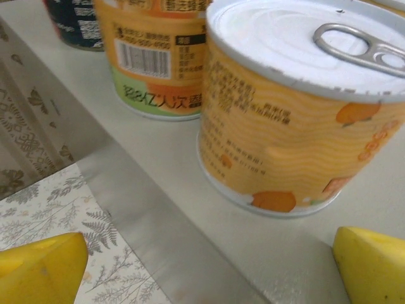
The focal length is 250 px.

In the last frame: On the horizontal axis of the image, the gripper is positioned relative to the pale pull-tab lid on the left.
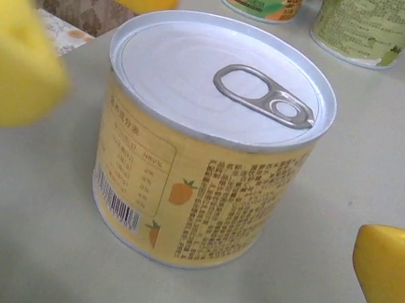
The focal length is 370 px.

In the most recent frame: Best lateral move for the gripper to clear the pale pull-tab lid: left.
